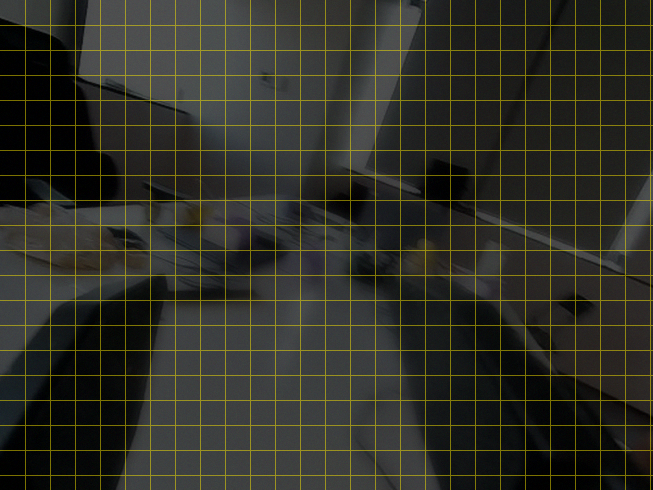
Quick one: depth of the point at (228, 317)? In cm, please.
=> 65.6cm.
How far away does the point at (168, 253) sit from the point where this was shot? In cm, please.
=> 79.4cm.
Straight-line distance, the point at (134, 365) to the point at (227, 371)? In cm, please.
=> 47.0cm.
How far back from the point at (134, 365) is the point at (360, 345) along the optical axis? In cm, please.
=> 67.3cm.
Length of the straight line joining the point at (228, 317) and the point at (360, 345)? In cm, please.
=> 26.3cm.
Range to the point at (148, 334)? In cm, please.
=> 8.8cm.
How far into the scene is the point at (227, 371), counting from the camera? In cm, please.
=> 51.6cm.
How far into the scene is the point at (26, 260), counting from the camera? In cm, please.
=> 56.4cm.
